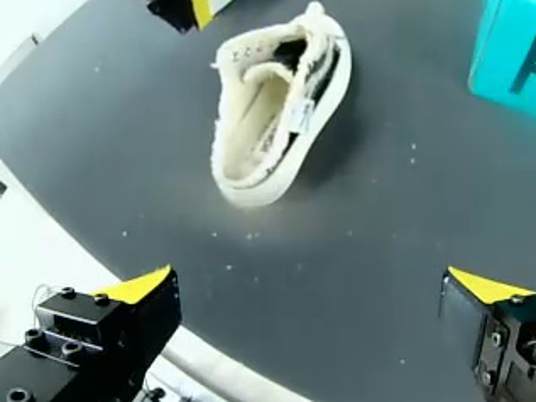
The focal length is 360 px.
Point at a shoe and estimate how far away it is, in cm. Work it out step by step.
Pixel: (286, 71)
Endpoints: (220, 102), (337, 106)
Span in the image = √((337 - 220)² + (106 - 102)²) = 117 px
Real span ≈ 11.7 cm
Distance = focal length · real span / span in the image = 360 · 11.7 / 117 = 36.0 cm
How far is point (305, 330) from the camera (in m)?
0.280
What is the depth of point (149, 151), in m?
0.390
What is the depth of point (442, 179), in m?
0.353
